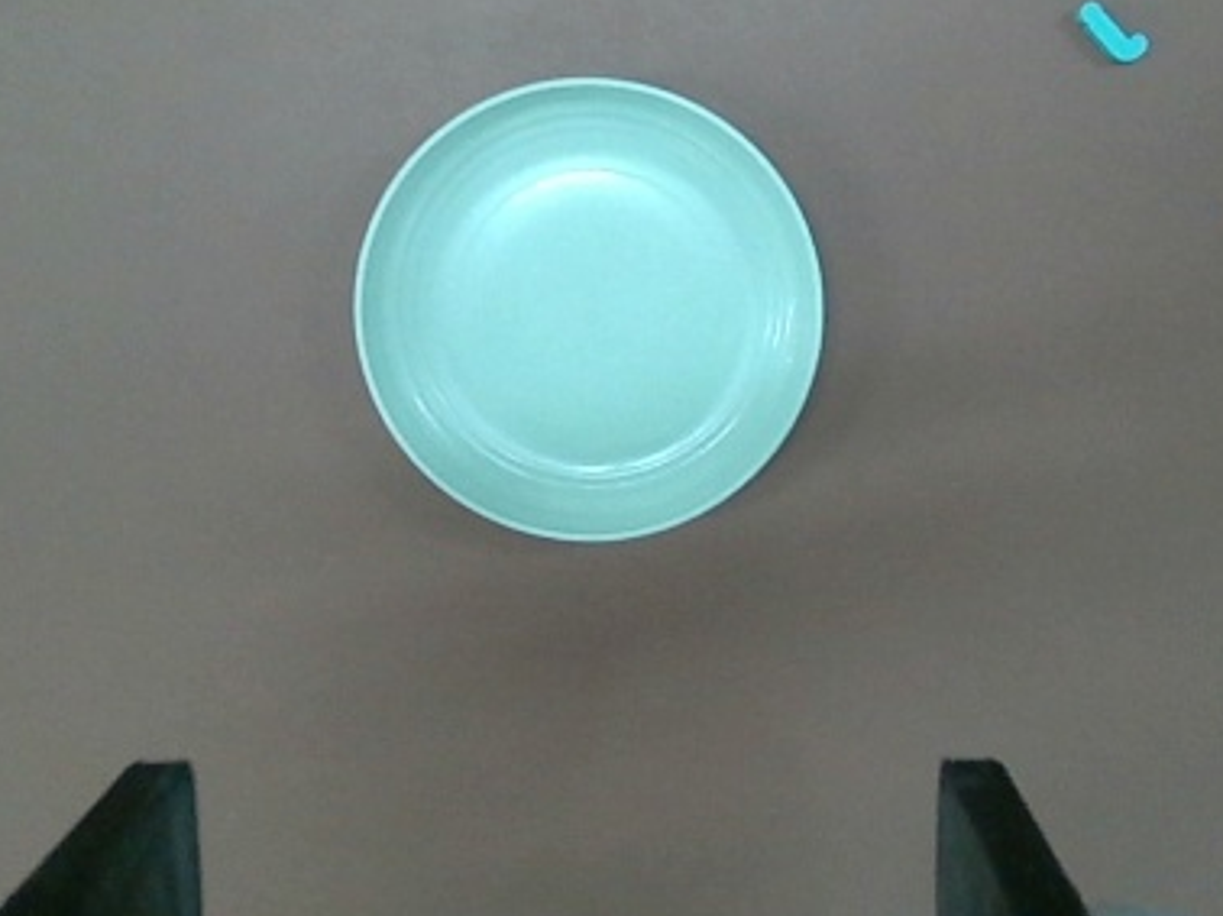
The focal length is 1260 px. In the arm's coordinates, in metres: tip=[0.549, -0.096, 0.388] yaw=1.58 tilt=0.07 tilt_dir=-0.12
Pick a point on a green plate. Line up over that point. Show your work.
Green plate: at (590, 312)
Where the gripper would land: (635, 315)
Error right in the picture ≈ -0.019 m
Error up in the picture ≈ 0.001 m
Picture right, in the arm's axes = (cos(yaw), sin(yaw)) = (cos(1.58), sin(1.58)) = (-0.009, 1.000)
Picture up, in the arm's axes = (-sin(yaw), cos(yaw)) = (-1.000, -0.009)
Move = error right * picture right + error up * picture up = -0.019 * (-0.009, 1.000) + 0.001 * (-1.000, -0.009) = (-0.001, -0.019) m
New position = tip + move = (0.549, -0.096) + (-0.001, -0.019) = (0.548, -0.115) m
Length of the move = sqrt((-0.001)^2 + (-0.019)^2) = 0.019 m
Already lined up (within 0.02 m)? 0.019 < 0.02, so yes
